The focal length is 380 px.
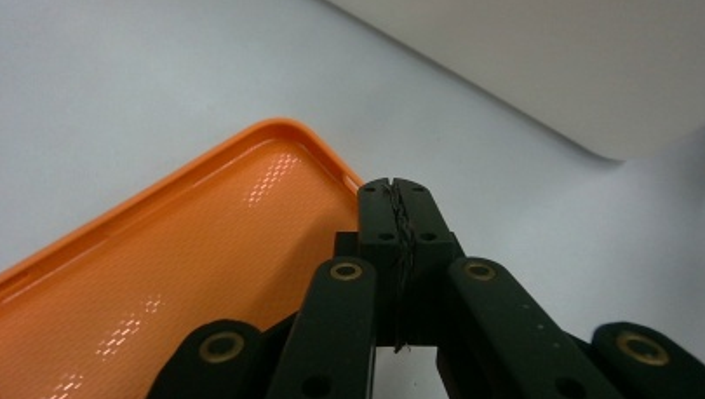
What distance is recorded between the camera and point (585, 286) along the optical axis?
12.2cm

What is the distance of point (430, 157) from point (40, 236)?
0.415 ft

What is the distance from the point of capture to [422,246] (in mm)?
75

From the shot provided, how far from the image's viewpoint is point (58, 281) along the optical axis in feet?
0.346

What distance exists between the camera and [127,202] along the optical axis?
0.364 feet

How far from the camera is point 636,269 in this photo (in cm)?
12.7

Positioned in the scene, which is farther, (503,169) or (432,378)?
(503,169)

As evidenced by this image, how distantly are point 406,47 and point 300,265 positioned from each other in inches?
4.00

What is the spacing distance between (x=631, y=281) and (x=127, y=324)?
156 millimetres

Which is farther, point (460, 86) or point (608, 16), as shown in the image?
point (460, 86)

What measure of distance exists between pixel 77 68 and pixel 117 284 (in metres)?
0.086

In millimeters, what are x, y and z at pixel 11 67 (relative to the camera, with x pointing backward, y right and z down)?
(-136, -123, -48)

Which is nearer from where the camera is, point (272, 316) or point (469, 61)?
point (272, 316)

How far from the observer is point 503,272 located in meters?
0.071

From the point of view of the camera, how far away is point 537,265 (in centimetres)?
12.4

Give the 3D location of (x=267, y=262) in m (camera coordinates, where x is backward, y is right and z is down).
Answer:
(-0.115, -0.026, 0.019)

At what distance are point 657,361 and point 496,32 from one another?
0.106 m

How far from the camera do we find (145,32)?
14.9 centimetres

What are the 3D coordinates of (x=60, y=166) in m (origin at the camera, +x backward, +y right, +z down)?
(-0.122, -0.095, -0.011)

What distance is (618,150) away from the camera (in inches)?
5.28

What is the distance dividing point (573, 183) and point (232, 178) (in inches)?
4.80
